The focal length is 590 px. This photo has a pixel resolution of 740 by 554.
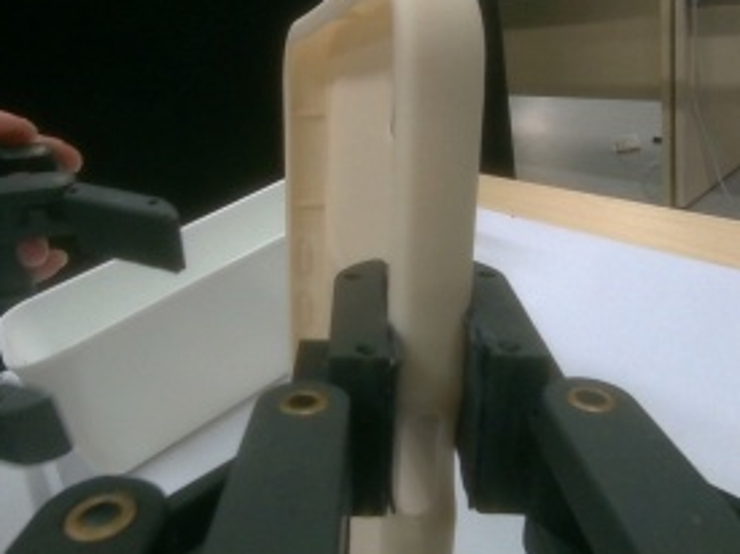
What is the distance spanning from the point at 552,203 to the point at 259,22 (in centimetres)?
61.3

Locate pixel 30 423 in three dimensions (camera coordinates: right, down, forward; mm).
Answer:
(-81, 35, 139)

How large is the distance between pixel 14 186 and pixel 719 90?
5.642 ft

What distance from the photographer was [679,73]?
1.54 metres

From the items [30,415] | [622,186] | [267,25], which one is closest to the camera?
[30,415]

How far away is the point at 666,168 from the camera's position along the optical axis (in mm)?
1702

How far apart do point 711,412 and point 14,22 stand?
2.800 feet

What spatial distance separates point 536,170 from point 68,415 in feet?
6.96

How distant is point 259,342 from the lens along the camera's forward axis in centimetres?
36.4

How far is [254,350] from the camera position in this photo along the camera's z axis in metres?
0.36

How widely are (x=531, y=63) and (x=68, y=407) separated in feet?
6.00

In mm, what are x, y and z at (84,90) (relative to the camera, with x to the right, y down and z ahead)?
(-390, -256, 788)

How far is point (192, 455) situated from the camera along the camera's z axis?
345mm

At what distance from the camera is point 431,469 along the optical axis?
0.09 metres

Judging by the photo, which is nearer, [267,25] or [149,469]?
[149,469]

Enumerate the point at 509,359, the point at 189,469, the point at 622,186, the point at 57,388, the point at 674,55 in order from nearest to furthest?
the point at 509,359, the point at 57,388, the point at 189,469, the point at 674,55, the point at 622,186

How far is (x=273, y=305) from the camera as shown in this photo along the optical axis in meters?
0.36

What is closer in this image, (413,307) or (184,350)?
(413,307)

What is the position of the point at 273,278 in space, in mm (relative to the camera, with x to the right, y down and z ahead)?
(-59, 1, 354)

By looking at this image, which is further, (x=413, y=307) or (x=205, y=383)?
(x=205, y=383)

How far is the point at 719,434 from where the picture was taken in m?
0.27

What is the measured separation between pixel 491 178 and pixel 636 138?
1.87 metres

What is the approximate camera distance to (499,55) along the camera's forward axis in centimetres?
138.7
